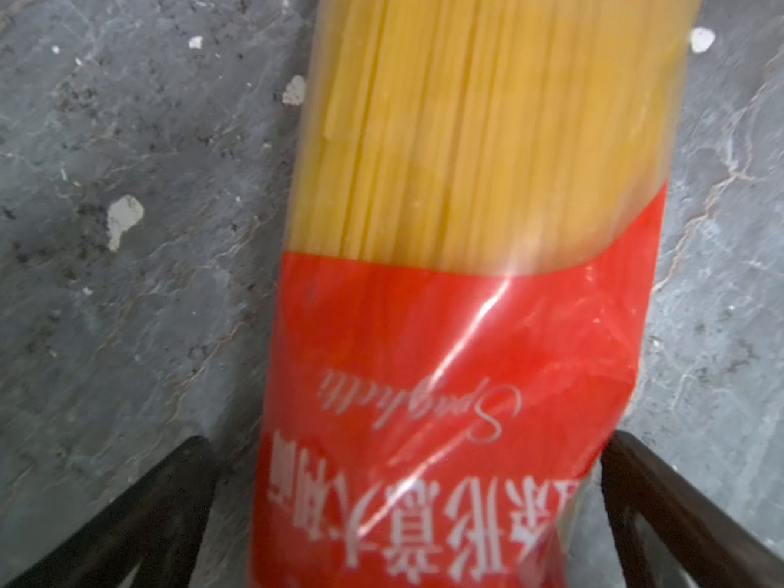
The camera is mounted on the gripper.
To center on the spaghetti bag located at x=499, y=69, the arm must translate right.
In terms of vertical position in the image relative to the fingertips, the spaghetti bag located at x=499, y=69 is further up.
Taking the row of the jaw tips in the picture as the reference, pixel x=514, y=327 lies above it.
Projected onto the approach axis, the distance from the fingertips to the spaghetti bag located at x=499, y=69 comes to 1.7 centimeters.
